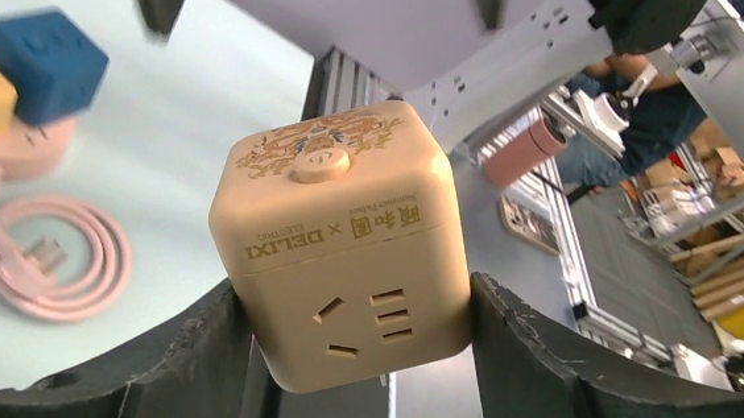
To fit around the blue cube, the fingers should spread 67 millimeters.
